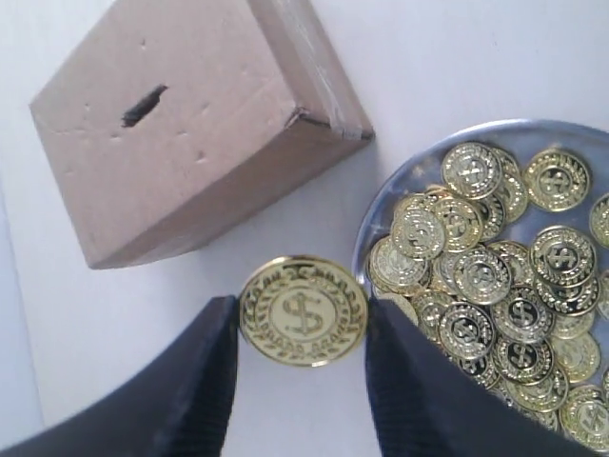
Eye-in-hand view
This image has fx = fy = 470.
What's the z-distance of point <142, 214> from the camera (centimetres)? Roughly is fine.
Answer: 29
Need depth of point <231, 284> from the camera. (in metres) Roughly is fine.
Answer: 0.39
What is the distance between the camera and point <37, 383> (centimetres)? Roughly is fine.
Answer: 54
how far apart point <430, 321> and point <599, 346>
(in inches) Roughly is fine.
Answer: 4
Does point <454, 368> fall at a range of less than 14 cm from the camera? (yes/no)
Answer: Yes.
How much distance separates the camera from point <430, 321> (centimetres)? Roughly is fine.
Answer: 30
